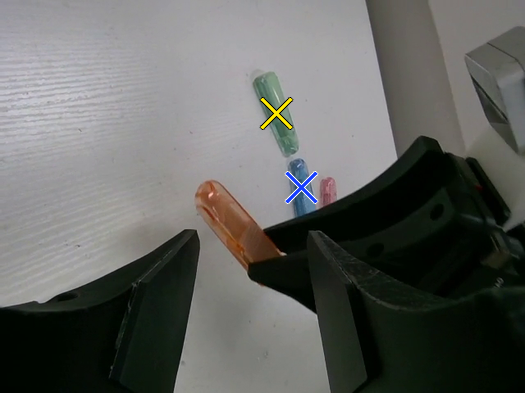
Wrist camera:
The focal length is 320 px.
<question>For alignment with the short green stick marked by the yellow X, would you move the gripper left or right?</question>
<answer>Right.</answer>
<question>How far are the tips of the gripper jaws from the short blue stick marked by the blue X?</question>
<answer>0.199 meters.</answer>
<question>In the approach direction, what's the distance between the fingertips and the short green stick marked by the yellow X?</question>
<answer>0.185 meters.</answer>
